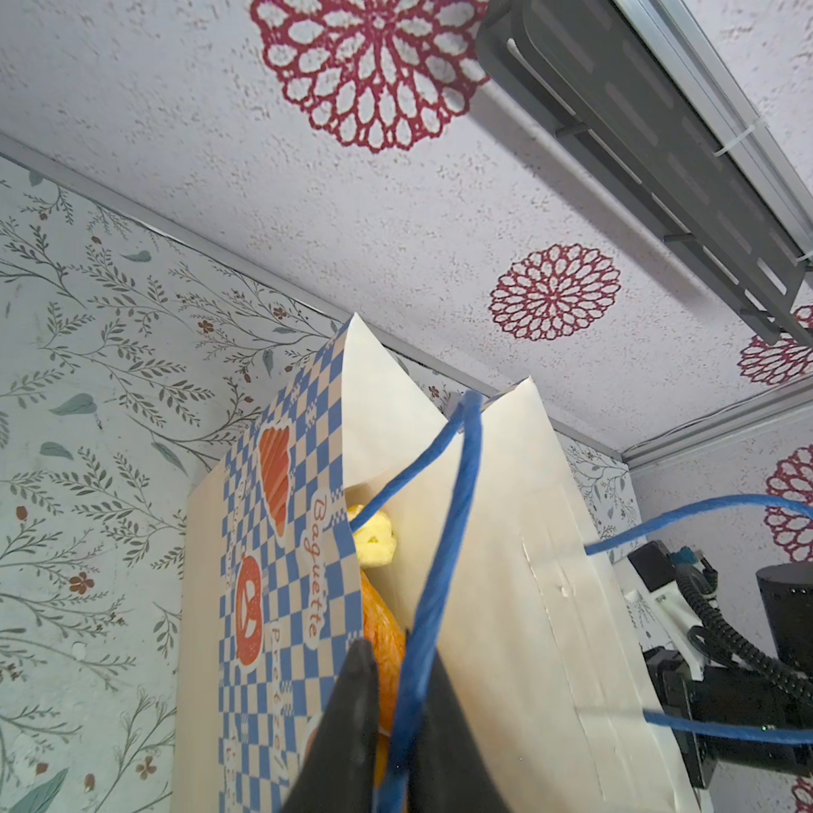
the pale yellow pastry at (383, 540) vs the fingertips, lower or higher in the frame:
Higher.
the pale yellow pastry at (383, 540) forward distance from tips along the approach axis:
21.7 cm.
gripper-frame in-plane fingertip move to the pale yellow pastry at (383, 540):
Left 0.8 cm / down 16.6 cm.
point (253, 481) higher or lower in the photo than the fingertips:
Higher.
